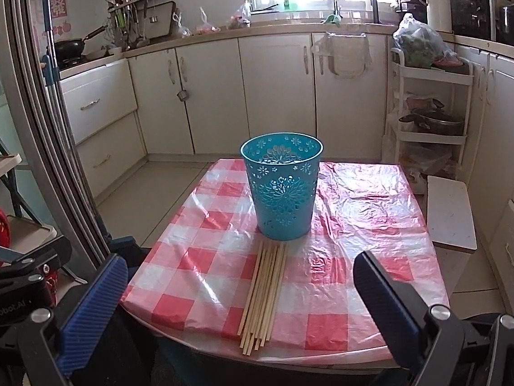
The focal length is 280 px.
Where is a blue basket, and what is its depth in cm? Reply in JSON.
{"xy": [279, 213], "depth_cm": 44.4}
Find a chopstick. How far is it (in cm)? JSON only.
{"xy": [259, 313], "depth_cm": 34.6}
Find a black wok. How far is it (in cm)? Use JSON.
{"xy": [65, 50], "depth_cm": 127.9}
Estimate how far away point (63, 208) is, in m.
0.52
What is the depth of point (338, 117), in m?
1.32
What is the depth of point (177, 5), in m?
1.72
